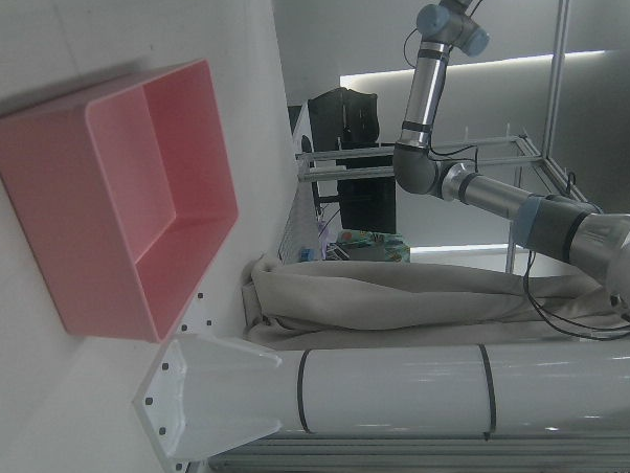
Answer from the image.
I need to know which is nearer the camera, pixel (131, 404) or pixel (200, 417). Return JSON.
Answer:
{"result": "pixel (131, 404)"}
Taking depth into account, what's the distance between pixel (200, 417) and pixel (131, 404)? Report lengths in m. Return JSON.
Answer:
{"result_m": 0.127}
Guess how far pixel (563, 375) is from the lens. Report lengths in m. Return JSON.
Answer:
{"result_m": 0.647}
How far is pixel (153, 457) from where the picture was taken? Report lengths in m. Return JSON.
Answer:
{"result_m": 0.657}
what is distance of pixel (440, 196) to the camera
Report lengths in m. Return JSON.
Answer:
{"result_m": 1.386}
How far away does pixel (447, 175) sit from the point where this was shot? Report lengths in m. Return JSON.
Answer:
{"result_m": 1.339}
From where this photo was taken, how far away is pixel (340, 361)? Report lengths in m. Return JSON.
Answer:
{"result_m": 0.710}
